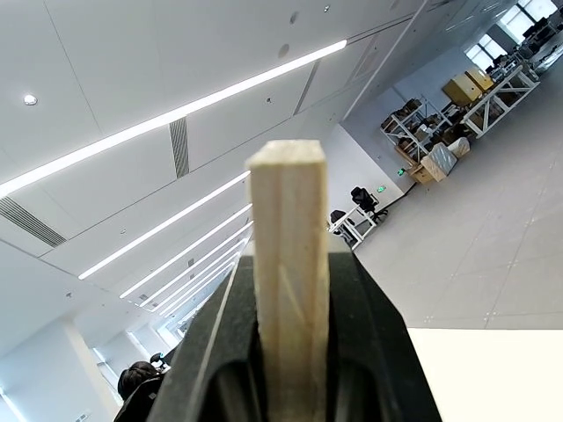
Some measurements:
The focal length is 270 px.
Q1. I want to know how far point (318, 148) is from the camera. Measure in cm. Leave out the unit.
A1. 6.7

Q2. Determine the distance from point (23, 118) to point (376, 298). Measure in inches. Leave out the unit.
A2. 91.8

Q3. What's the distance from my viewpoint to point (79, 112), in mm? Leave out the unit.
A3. 1813

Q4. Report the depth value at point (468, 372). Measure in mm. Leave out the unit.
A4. 491

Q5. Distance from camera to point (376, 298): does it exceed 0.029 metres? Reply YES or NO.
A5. YES

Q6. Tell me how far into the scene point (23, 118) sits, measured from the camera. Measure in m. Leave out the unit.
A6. 1.591

